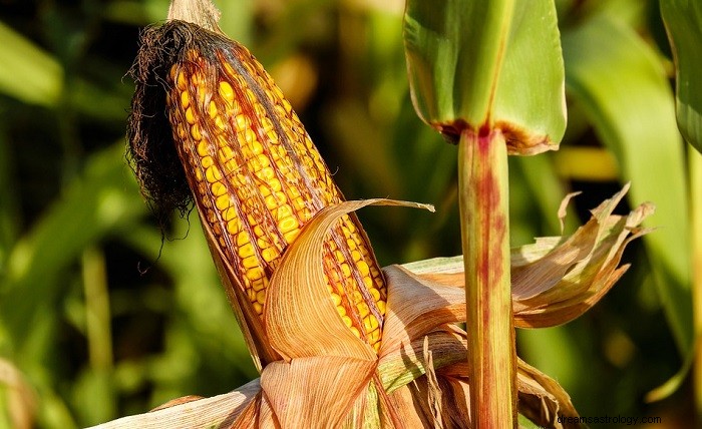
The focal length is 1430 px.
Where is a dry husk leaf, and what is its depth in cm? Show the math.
Pixel: (557, 267)
Edges: (446, 299), (649, 231)
Size in pixels = √((649 − 446)² + (299 − 231)²) = 214 px
Physical size ≈ 8.6 cm
Depth = focal length × physical size ÷ size in pixels = 1430 × 8.6 ÷ 214 = 57.5 cm
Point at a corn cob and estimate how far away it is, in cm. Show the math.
Pixel: (263, 181)
Edges: (185, 55), (374, 347)
Size in pixels = √((374 − 185)² + (347 − 55)²) = 348 px
Physical size ≈ 13.4 cm
Depth = focal length × physical size ÷ size in pixels = 1430 × 13.4 ÷ 348 = 55.1 cm
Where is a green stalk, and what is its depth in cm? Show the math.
Pixel: (486, 277)
Edges: (482, 128), (494, 425)
Size in pixels = √((494 − 482)² + (425 − 128)²) = 297 px
Physical size ≈ 10.3 cm
Depth = focal length × physical size ÷ size in pixels = 1430 × 10.3 ÷ 297 = 49.6 cm
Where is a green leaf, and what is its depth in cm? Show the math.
Pixel: (638, 144)
Edges: (596, 15), (689, 349)
Size in pixels = √((689 − 596)² + (349 − 15)²) = 347 px
Physical size ≈ 19.7 cm
Depth = focal length × physical size ÷ size in pixels = 1430 × 19.7 ÷ 347 = 81.2 cm
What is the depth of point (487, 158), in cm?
48.7
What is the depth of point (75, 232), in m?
0.960
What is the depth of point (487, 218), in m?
0.488
